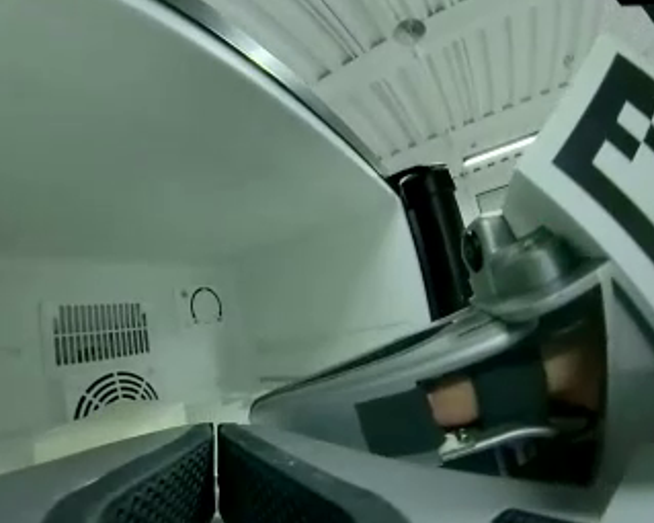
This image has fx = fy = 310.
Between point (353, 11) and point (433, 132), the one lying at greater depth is point (433, 132).
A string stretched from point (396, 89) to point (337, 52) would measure 1.14 metres.
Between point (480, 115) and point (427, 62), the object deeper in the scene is point (480, 115).
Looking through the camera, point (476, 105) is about 4.61 metres away.
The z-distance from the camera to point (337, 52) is 2.98 metres.
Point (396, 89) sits 3.84 metres from the camera.
